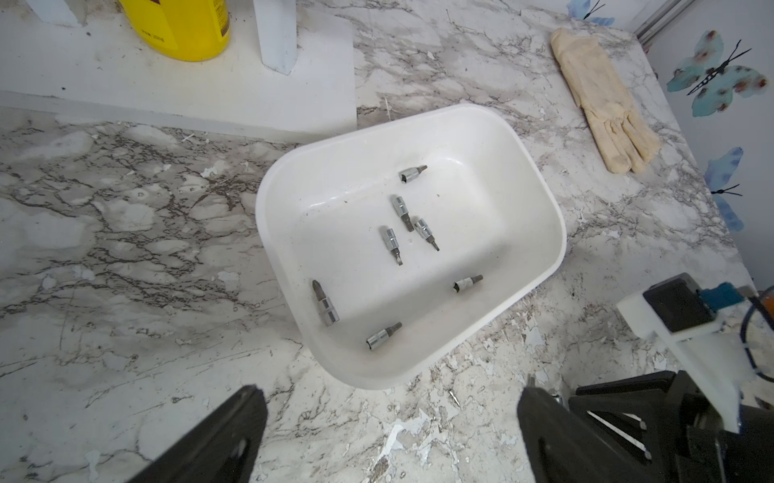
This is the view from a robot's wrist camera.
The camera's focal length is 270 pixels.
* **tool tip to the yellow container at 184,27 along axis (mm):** 191
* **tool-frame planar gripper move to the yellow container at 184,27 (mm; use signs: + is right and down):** [-156, -134]
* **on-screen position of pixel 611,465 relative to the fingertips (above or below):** below
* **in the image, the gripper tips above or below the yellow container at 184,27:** below
